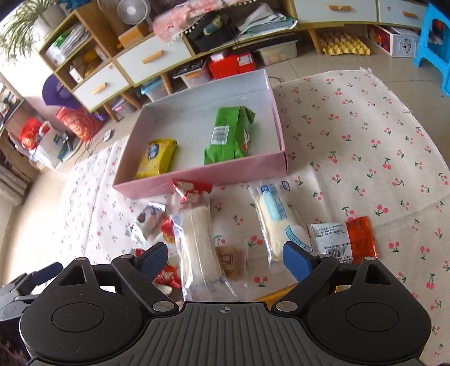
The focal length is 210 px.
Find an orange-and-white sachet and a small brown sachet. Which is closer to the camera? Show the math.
Orange-and-white sachet: pixel (344, 238), depth ~ 17.9 cm
Small brown sachet: pixel (231, 260), depth ~ 20.6 cm
Compare the depths: 17.9 < 20.6
Answer: orange-and-white sachet
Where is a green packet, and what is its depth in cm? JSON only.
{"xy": [229, 135], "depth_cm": 25.3}
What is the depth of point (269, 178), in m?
0.26
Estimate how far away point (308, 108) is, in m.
0.29
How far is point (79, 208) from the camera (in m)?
0.38
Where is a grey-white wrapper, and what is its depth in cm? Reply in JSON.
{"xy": [148, 221], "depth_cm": 27.2}
